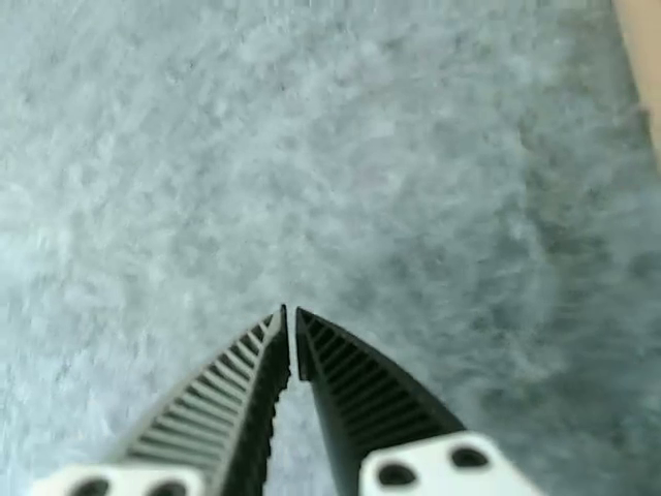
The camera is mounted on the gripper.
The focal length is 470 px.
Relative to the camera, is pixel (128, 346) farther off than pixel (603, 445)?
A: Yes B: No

A

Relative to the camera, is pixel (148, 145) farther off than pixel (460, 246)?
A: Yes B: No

A

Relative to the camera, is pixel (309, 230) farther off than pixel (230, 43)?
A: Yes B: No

B

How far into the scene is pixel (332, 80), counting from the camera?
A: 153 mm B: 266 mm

A

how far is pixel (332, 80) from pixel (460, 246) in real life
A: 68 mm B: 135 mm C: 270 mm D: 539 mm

A

